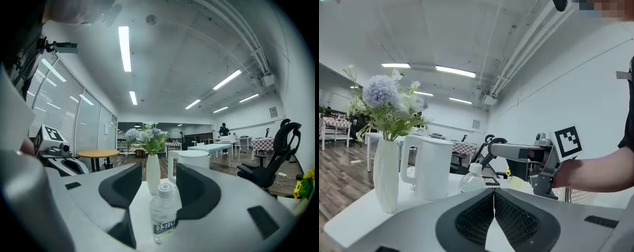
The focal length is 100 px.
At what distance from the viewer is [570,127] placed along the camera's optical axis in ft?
0.490

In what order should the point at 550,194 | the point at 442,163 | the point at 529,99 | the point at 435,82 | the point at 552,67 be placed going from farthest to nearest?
the point at 435,82 > the point at 529,99 > the point at 552,67 > the point at 442,163 > the point at 550,194

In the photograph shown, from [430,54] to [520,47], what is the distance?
3308 millimetres

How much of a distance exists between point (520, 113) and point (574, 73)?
4.782 ft

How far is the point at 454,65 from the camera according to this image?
12.515 feet

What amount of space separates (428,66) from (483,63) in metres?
2.726

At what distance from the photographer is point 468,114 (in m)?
6.512

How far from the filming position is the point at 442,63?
379.4cm

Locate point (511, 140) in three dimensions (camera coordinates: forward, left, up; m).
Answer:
(2.481, -0.903, -0.357)

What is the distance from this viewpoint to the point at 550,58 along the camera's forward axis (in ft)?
4.725

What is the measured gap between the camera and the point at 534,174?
183 mm

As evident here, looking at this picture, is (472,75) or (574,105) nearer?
(574,105)

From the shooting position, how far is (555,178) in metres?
0.159

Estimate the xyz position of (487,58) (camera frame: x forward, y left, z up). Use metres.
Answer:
(3.131, -0.306, 2.263)

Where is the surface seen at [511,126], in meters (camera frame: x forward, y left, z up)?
(2.665, -0.959, -0.008)

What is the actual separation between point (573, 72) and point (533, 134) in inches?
45.72

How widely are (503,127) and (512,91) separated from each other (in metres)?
1.229

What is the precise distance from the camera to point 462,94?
19.703 ft

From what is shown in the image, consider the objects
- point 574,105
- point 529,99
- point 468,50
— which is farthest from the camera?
point 468,50

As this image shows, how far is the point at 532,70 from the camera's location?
2.079m

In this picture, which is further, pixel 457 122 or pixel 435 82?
pixel 457 122

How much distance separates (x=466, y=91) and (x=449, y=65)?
1.925 metres

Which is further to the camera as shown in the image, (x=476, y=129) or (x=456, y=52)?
(x=476, y=129)
